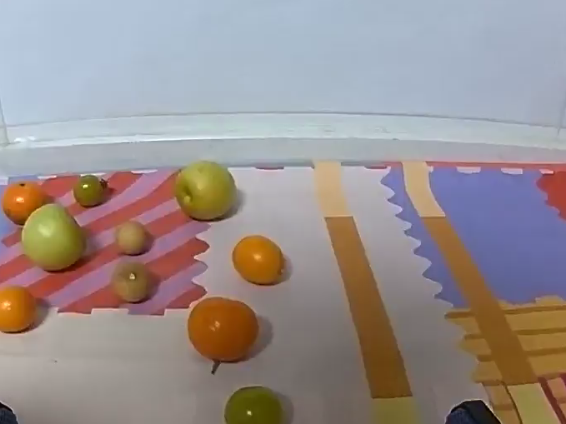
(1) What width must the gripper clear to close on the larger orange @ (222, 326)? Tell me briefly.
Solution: About 4.1 centimetres across.
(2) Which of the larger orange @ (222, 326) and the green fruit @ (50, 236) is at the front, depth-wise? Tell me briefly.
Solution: Should be the larger orange.
